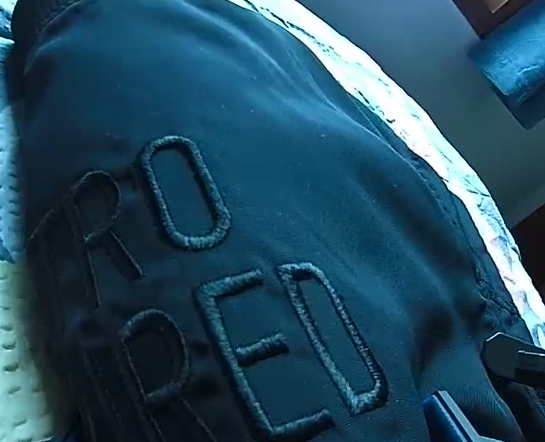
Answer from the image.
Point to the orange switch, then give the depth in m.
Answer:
No orange switch in view, so I can't say.
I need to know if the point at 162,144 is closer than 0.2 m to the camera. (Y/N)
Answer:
Y.
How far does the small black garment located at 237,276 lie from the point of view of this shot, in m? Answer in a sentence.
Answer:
The range from the camera to the small black garment located at 237,276 is 0.083 m.
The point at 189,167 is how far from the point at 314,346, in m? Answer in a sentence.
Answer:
As the crow flies, the point at 314,346 to the point at 189,167 is 0.047 m.
